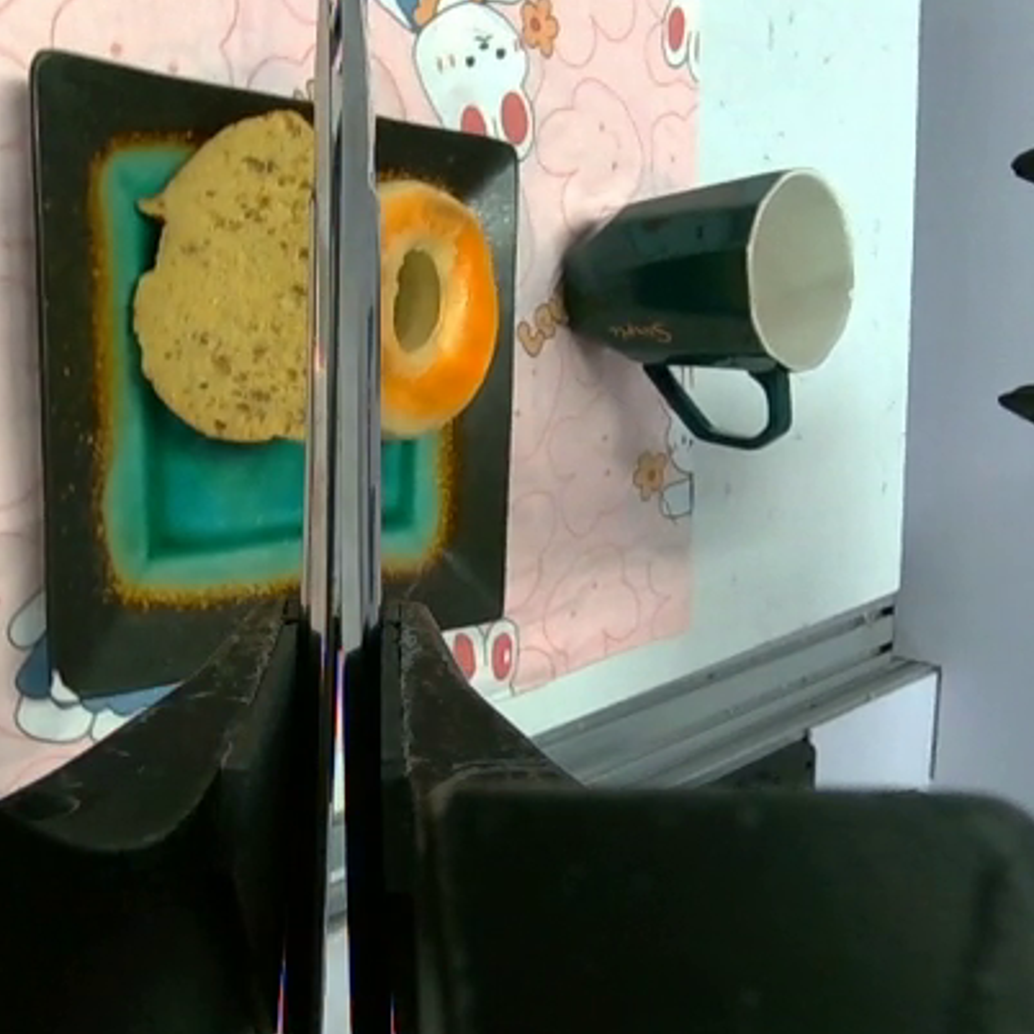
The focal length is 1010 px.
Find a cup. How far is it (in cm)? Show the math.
Position in the image: (718, 276)
Edges: (607, 345), (851, 290)
Size in the image = sqrt((851 - 607)**2 + (345 - 290)**2) = 250 px
Real size ~ 10.8 cm
Distance = focal length * real size / size in the image = 1010 * 10.8 / 250 = 43.6 cm
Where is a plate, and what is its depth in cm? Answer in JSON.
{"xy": [176, 526], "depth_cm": 36.6}
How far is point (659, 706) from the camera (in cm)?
58.9
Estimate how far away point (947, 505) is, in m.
0.776
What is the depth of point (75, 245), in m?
0.324
